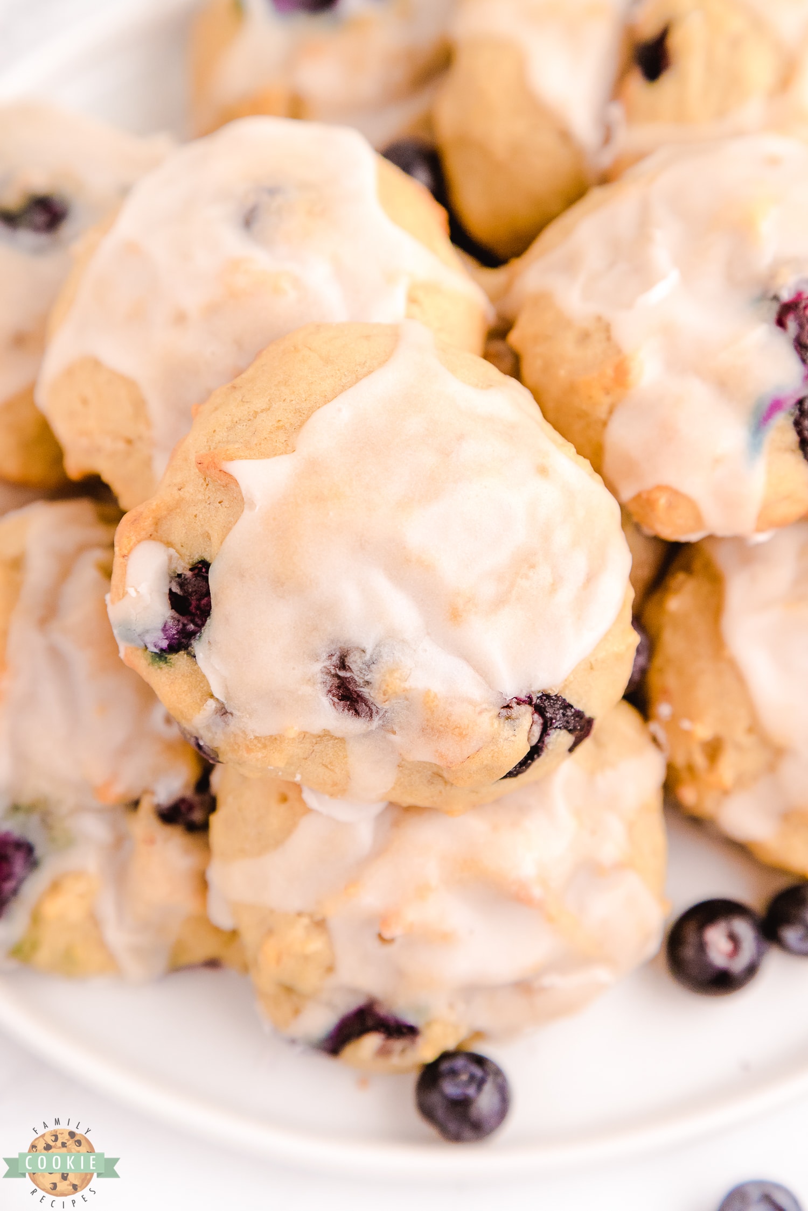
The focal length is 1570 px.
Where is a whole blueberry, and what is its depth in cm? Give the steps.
Pixel: (716, 947)
Opposite edges: (675, 977), (757, 916)
Span in pixels = √((757 - 675)² + (977 - 916)²) = 102 px
True span ≈ 1.5 cm
Distance = focal length × true span / span in pixels = 1570 × 1.5 / 102 = 23.1 cm
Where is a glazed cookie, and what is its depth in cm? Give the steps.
Pixel: (380, 575)
Opposite edges: (154, 499), (630, 662)
Span in pixels = √((630 - 154)² + (662 - 499)²) = 503 px
True span ≈ 6.1 cm
Distance = focal length × true span / span in pixels = 1570 × 6.1 / 503 = 19.0 cm
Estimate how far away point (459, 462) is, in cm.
18.8
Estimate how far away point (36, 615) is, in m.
0.226
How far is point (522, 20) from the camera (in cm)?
23.2
